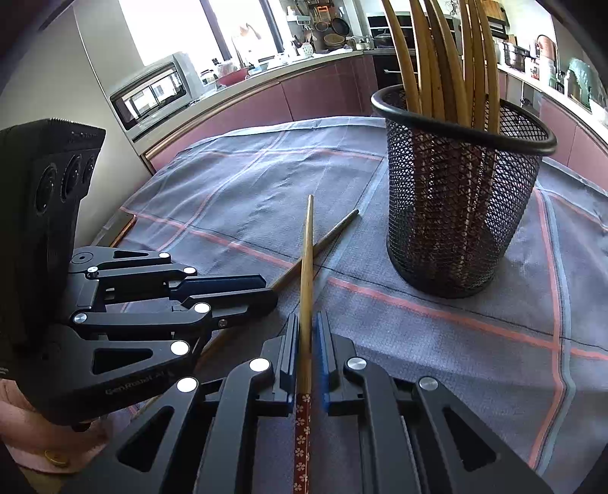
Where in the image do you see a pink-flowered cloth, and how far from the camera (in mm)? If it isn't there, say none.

none

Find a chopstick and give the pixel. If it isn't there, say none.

(306,266)

